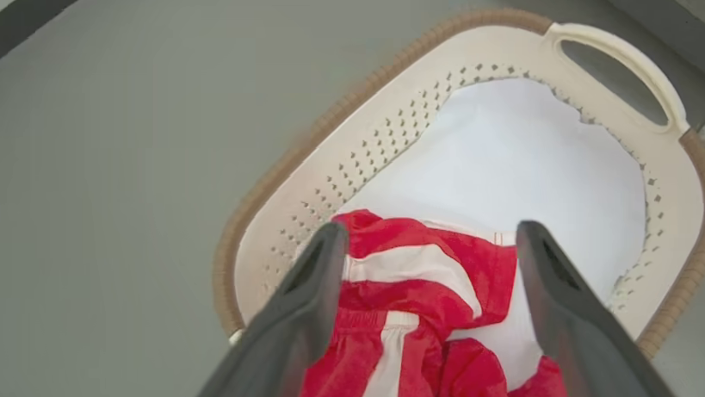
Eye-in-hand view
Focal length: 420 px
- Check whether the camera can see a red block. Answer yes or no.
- no
